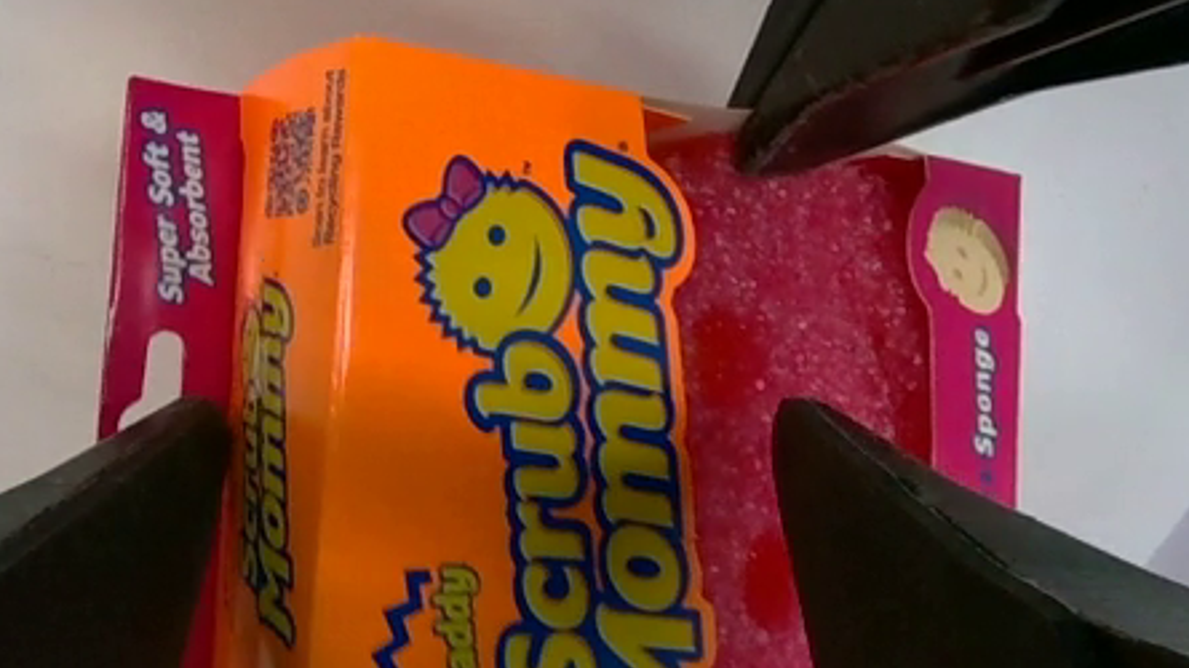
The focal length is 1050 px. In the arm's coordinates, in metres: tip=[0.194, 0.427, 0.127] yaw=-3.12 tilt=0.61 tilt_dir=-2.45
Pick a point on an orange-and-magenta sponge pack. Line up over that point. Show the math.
Orange-and-magenta sponge pack: at (495, 308)
Spot straight below the gripper: (494, 412)
Offset right in the image: about -0.003 m
Offset up in the image: about 0.021 m
Image right, in the arm's axes = (cos(yaw), sin(yaw)) = (cos(-3.12), sin(-3.12)) = (-1.000, -0.022)
Image up, in the arm's axes = (-sin(yaw), cos(yaw)) = (0.022, -1.000)
Move = offset right * image right + offset up * image up = -0.003 * (-1.000, -0.022) + 0.021 * (0.022, -1.000) = (0.003, -0.021) m
Goal = tip + move = (0.194, 0.427) + (0.003, -0.021) = (0.197, 0.406) m
Length of the move = sqrt(0.003^2 + (-0.021)^2) = 0.021 m
Lined up before moving (within 0.02 m)? 0.021 >= 0.02, so no
